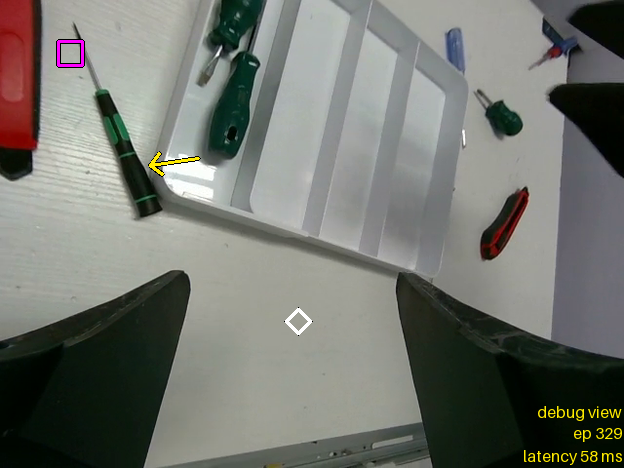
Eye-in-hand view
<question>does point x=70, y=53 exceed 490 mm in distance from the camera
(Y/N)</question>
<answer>N</answer>
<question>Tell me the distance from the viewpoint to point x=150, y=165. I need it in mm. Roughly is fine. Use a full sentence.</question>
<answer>From where the picture was taken, point x=150, y=165 is about 307 mm away.</answer>
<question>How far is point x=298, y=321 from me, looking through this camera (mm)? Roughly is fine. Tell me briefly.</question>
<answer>Point x=298, y=321 is at a depth of 388 mm.</answer>
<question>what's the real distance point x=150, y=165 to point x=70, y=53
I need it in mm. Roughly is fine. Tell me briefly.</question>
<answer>The 3D distance between point x=150, y=165 and point x=70, y=53 comes to 94 mm.</answer>
